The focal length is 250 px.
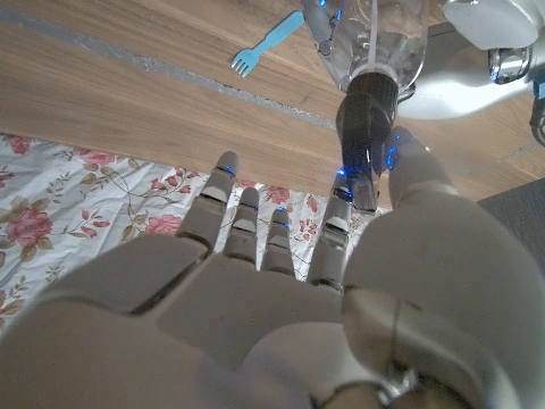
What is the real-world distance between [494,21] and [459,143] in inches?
16.11

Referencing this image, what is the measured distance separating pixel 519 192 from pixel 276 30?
2.186m

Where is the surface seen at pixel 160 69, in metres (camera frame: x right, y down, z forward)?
(-0.140, -0.160, 0.363)

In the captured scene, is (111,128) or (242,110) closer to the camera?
(242,110)

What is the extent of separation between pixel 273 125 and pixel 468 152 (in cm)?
42.5

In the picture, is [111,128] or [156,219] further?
[156,219]

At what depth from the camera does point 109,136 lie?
1.649 feet

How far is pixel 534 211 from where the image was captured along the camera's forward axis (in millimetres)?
1471

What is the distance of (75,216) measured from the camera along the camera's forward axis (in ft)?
1.676

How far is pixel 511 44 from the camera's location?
14.6 centimetres

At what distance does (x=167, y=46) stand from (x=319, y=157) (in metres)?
0.313

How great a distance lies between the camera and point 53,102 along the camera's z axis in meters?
0.432

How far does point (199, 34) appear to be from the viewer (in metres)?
0.314

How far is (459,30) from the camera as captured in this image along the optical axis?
0.155 metres

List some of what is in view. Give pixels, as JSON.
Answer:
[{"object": "black nozzle", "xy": [362, 136]}]

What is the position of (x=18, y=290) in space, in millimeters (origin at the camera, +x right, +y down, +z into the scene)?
(-382, 124, 457)

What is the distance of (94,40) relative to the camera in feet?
1.090

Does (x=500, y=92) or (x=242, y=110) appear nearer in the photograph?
(x=500, y=92)
